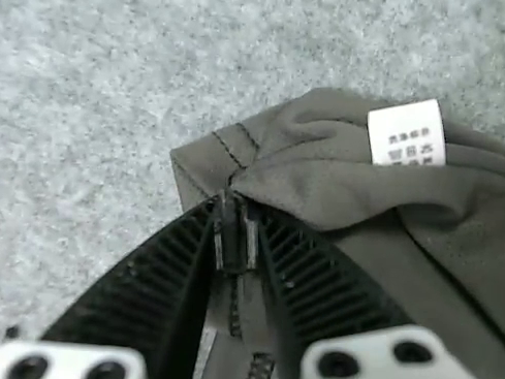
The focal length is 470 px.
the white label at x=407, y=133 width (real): 18 mm
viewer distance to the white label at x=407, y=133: 117 mm
